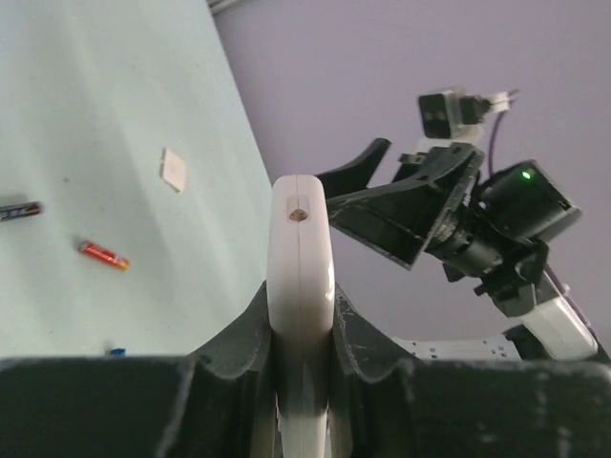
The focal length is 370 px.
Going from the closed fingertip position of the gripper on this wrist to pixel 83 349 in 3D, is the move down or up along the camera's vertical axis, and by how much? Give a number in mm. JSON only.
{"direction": "down", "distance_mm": 69}

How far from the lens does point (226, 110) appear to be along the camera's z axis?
0.699 metres

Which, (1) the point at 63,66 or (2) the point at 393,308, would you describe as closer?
(1) the point at 63,66

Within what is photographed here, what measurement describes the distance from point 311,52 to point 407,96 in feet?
0.765

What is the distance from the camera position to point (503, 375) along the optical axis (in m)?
0.033

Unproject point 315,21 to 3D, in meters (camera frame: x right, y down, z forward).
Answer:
(0.014, -0.461, 0.813)

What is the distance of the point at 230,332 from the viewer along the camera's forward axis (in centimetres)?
9.4

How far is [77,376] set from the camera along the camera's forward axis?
0.107 ft

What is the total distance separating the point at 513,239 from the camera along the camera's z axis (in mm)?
343

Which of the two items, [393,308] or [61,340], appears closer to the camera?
[61,340]

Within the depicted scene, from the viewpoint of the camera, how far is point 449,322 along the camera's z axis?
0.821 m

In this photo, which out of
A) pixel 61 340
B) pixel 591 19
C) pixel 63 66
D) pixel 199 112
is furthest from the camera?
pixel 591 19

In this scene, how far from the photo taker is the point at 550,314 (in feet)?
1.385

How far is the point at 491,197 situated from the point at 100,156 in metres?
0.361

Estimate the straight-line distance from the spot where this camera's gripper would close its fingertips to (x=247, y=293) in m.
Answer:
0.411

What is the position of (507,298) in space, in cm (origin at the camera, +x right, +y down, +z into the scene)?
(19.9, 6.7, 37.1)

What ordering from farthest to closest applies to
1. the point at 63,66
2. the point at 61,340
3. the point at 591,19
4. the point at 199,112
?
the point at 591,19, the point at 199,112, the point at 63,66, the point at 61,340

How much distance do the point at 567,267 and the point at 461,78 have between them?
44.2 centimetres

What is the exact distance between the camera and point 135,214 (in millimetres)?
369

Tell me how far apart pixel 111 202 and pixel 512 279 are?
0.387 meters

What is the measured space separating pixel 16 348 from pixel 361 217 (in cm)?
23.7

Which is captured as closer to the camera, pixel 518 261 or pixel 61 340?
pixel 61 340

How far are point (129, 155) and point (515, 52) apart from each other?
0.738 metres

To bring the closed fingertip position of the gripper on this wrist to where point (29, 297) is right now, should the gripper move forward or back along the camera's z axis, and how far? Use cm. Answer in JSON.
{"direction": "forward", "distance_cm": 9.5}

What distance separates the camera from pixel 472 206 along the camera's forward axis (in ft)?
1.112

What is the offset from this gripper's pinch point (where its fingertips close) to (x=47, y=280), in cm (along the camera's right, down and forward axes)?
(-18.3, 1.7, 11.1)

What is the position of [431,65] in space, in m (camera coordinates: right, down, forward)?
(0.255, -0.345, 0.768)
